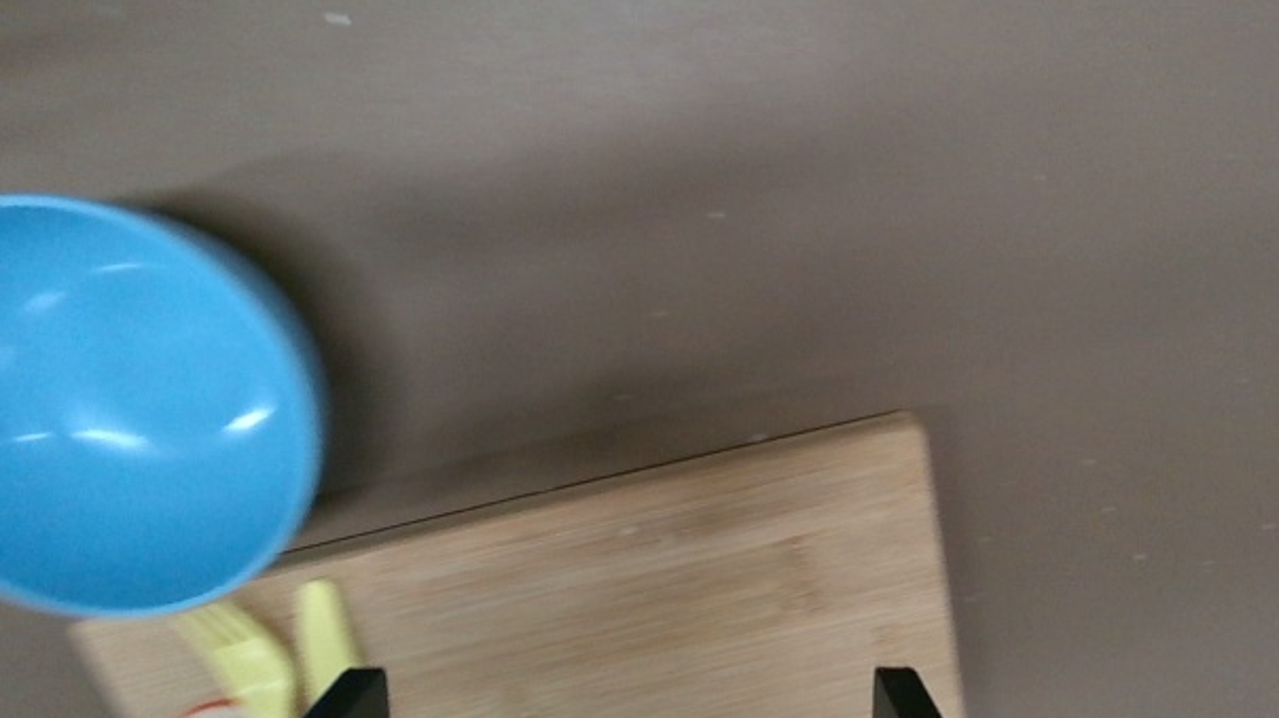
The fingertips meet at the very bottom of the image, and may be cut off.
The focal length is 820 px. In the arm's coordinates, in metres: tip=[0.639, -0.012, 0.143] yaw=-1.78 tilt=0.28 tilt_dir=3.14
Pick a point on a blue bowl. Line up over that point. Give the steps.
Blue bowl: pixel (161, 388)
Spot straight below the gripper: (631, 397)
Gap right in the image ≈ -0.161 m
Gap up in the image ≈ 0.016 m
Image right, in the arm's axes = (cos(yaw), sin(yaw)) = (cos(-1.78), sin(-1.78)) = (-0.208, -0.978)
Image up, in the arm's axes = (-sin(yaw), cos(yaw)) = (0.978, -0.208)
Move = gap right × image right + gap up × image up = -0.161 × (-0.208, -0.978) + 0.016 × (0.978, -0.208) = (0.049, 0.154) m
Target = tip + move = (0.639, -0.012) + (0.049, 0.154) = (0.688, 0.142) m
Distance to move = √(0.049² + 0.154²) = 0.162 m
Lined up before moving (within 0.02 m)? 0.162 ≥ 0.02, so no
